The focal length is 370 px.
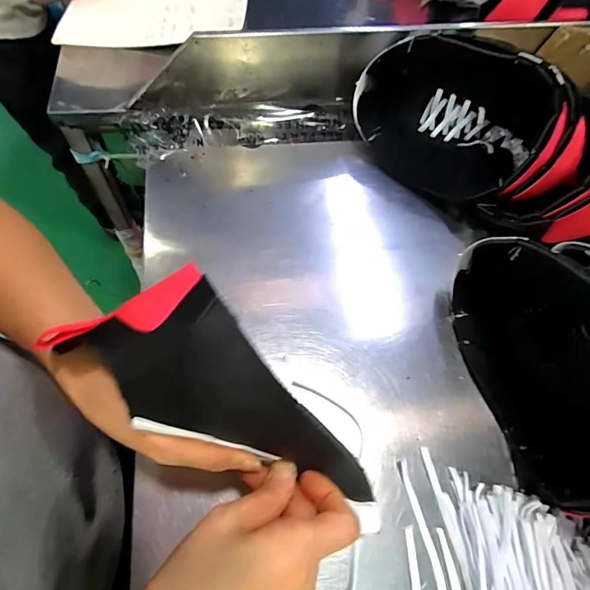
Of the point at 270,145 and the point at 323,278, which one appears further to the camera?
the point at 270,145

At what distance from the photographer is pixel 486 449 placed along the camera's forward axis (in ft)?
1.106

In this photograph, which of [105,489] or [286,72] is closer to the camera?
[105,489]

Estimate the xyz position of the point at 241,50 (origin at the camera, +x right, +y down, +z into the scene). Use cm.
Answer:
(-6.4, -28.6, 44.8)

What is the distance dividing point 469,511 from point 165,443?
0.833ft

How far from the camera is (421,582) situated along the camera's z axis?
0.282 m

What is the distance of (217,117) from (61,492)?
47.3cm

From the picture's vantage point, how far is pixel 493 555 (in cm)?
28.1

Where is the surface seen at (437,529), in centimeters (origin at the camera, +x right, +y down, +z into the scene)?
(11.7, 19.4, 29.8)

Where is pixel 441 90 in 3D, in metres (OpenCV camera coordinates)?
(0.178, -0.248, 0.468)

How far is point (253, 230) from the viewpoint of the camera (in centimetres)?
43.5

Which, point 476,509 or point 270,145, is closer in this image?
point 476,509

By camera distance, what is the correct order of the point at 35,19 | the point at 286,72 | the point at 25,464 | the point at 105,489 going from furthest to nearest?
the point at 35,19
the point at 286,72
the point at 105,489
the point at 25,464

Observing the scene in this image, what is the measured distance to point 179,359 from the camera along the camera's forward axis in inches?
7.43

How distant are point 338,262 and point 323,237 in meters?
0.038

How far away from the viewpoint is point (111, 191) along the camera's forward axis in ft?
2.123

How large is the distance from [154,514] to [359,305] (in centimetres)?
27.2

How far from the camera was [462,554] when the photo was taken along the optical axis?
11.30 inches

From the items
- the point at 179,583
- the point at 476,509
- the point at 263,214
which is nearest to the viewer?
the point at 179,583

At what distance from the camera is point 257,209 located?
17.84 inches

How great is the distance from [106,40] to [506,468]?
30.28 inches

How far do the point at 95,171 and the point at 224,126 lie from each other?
238 mm

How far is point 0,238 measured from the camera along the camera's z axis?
10.82 inches
